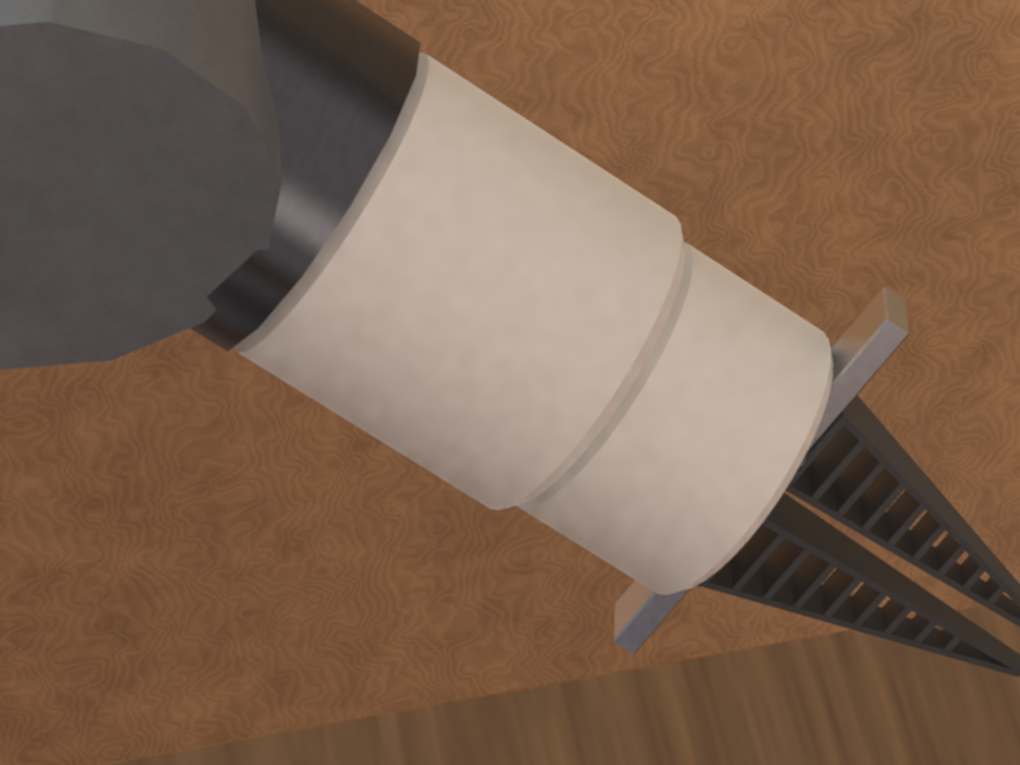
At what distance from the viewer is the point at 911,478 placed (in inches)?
31.56

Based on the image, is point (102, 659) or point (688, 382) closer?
point (688, 382)

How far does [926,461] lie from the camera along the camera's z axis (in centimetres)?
144.8

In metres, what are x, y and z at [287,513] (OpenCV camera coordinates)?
(-0.082, 0.048, 1.395)

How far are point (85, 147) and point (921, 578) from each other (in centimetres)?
83.4

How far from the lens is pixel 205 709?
1478mm

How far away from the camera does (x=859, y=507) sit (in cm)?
81.1

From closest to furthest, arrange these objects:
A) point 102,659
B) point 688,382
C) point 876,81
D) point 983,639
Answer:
point 688,382
point 983,639
point 876,81
point 102,659

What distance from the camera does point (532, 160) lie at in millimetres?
765

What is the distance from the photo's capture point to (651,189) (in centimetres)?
130.0

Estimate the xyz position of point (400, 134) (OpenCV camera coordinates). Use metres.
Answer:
(-0.021, -0.049, 0.750)

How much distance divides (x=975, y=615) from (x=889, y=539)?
16.0 centimetres

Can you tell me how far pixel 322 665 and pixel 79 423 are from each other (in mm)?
185

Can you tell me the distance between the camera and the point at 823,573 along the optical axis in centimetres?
81.0

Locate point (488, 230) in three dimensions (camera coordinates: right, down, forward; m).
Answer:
(-0.004, -0.030, 0.752)

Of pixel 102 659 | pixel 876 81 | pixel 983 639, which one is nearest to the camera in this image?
pixel 983 639

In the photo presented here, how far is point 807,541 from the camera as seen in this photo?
0.806 meters

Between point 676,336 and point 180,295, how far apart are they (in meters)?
0.100

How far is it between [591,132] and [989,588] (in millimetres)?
478

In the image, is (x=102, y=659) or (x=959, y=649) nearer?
(x=959, y=649)

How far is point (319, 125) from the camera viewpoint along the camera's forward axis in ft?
2.432

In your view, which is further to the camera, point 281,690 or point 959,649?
point 281,690
